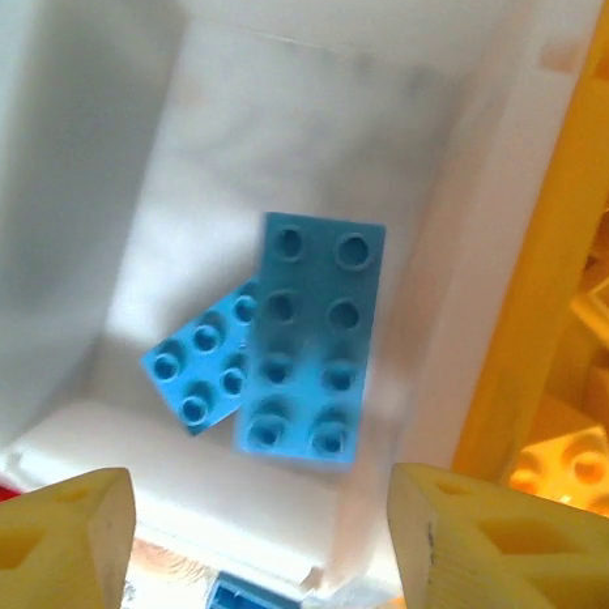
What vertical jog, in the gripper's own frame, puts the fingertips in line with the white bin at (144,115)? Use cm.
up 5.4cm
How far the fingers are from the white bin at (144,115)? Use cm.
about 12.9cm
